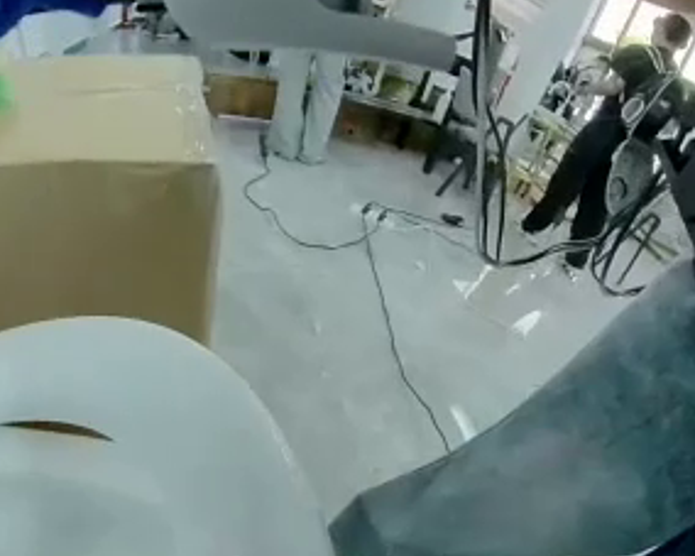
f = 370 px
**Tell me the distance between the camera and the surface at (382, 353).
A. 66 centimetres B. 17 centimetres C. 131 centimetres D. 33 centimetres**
C.

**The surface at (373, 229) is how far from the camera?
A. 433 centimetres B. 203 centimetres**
B.

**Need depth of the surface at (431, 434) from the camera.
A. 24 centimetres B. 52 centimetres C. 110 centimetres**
C.

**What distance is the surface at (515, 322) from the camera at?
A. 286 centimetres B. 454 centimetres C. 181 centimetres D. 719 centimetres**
C.

